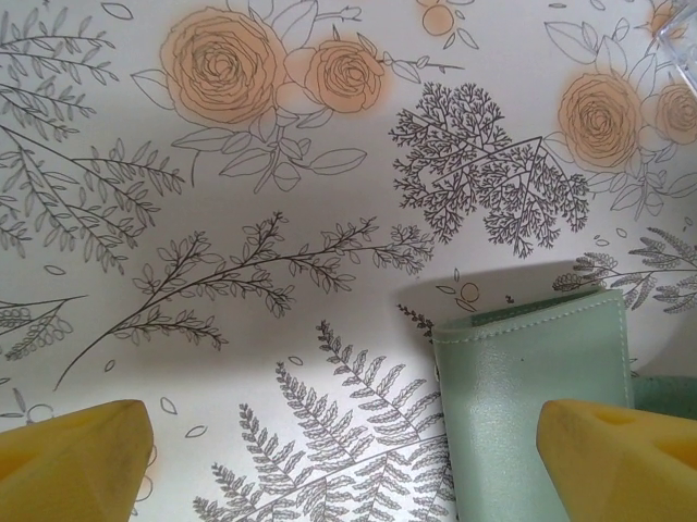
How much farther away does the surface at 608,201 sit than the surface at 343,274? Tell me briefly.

It's 2.3 centimeters deeper.

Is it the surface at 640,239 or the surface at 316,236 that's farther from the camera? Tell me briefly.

The farther one is the surface at 640,239.

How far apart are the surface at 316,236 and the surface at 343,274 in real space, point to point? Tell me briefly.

~1.6 centimeters

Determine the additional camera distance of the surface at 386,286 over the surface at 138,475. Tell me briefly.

Around 6.5 centimeters deeper.

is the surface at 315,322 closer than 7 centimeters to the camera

No.

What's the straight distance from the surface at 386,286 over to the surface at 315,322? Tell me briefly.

I get 2.8 centimeters.

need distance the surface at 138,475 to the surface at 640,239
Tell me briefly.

Around 19.3 centimeters, point to point.

